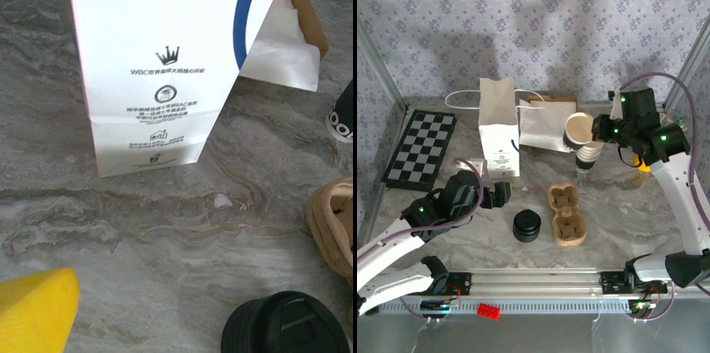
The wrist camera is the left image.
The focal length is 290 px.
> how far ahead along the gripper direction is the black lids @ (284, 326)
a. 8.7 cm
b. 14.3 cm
a
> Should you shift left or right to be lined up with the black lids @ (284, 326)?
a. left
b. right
b
